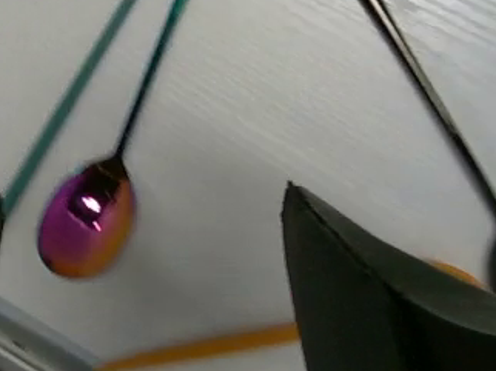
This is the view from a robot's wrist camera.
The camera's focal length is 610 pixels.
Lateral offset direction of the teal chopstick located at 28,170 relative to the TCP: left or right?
Easy: left.
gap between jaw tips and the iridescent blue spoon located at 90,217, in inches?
The fingertips are 4.4 inches from the iridescent blue spoon located at 90,217.
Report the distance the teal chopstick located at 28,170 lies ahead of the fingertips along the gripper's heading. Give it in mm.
The teal chopstick located at 28,170 is 83 millimeters ahead.
